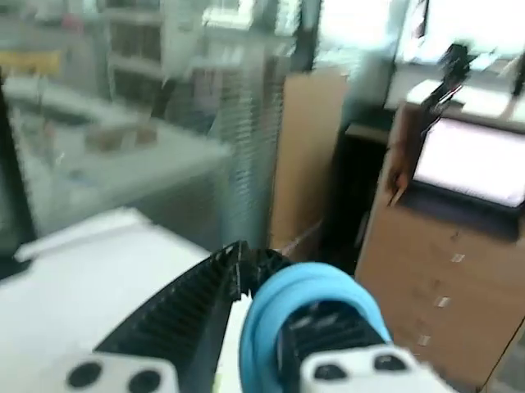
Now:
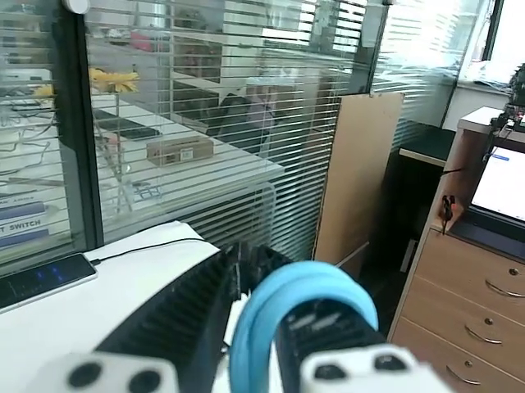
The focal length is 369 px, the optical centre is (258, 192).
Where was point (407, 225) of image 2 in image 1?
[356, 202]
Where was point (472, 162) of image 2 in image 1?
[412, 138]
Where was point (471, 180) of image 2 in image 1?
[412, 155]
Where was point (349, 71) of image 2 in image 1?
[293, 53]
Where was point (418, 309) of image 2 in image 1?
[370, 279]
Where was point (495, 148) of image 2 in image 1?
[431, 124]
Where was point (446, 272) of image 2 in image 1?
[394, 242]
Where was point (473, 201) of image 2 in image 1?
[415, 175]
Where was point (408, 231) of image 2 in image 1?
[360, 207]
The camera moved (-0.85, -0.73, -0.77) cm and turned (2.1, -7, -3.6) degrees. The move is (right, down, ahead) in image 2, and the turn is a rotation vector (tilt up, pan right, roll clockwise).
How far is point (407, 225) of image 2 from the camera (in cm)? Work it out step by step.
In image 1: (356, 202)
Lens distortion: small
Without the rotation = (356, 202) rotated by (-2.1, 7, 3.6) degrees = (405, 224)
Parallax in x = 405 − 407 = -2 px, too small to triangulate
Depth ≈ 174.2 cm
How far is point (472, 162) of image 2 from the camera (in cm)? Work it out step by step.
In image 1: (412, 138)
Lens distortion: small
Without the rotation = (412, 138) rotated by (-2.1, 7, 3.6) degrees = (470, 161)
Parallax in x = 470 − 472 = -2 px, too small to triangulate
Depth ≈ 111.6 cm
